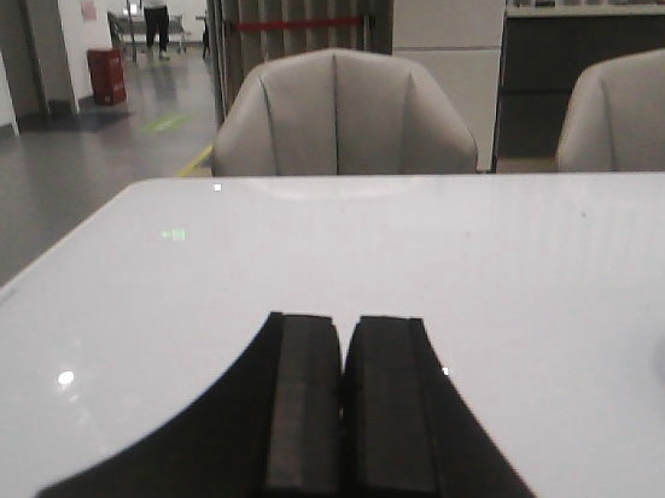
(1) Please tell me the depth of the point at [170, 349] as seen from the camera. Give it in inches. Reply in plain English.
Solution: The camera is separated from the point at [170, 349] by 18.9 in.
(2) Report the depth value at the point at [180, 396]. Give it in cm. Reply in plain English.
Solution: Relative to the camera, the point at [180, 396] sits at a depth of 42.4 cm.
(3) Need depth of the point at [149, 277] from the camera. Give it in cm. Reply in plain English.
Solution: The camera sees the point at [149, 277] at a depth of 60.6 cm.
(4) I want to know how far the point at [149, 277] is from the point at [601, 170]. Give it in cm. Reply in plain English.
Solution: The Euclidean distance from the point at [149, 277] to the point at [601, 170] measures 80.6 cm.
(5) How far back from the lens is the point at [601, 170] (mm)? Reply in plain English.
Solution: The camera sees the point at [601, 170] at a depth of 1036 mm.
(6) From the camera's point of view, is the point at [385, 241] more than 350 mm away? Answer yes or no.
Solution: Yes.
